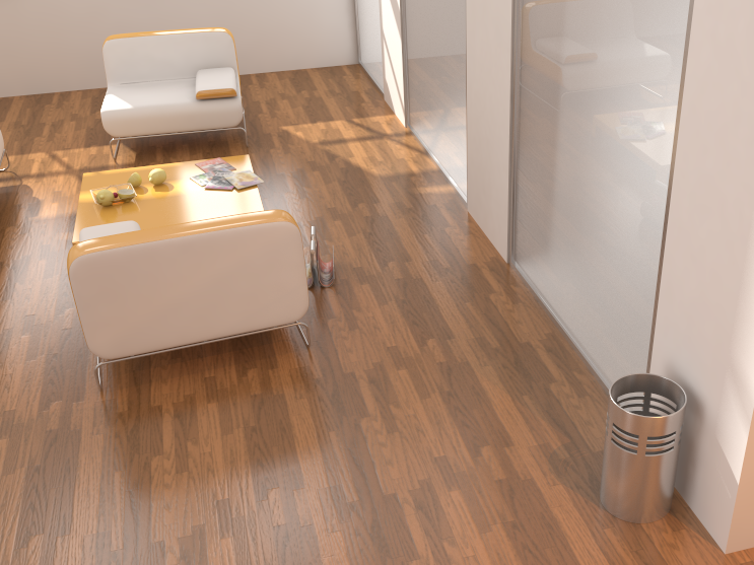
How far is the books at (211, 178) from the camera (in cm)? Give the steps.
Endpoints: (190, 177), (233, 187)
Real size ≈ 26.3 cm
Size in pixels = √((233 − 190)² + (187 − 177)²) = 44 px
Focal length ≈ 900 px
Depth = focal length × real size / size in pixels = 900 × 26.3 / 44 = 538.0 cm
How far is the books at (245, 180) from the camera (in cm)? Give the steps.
Endpoints: (222, 174), (263, 181)
Real size ≈ 25.1 cm
Size in pixels = √((263 − 222)² + (181 − 174)²) = 42 px
Depth = focal length × real size / size in pixels = 900 × 25.1 / 42 = 537.9 cm
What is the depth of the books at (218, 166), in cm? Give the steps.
Endpoints: (195, 162), (236, 169)
Real size ≈ 25.4 cm
Size in pixels = √((236 − 195)² + (169 − 162)²) = 42 px
Depth = focal length × real size / size in pixels = 900 × 25.4 / 42 = 544.3 cm
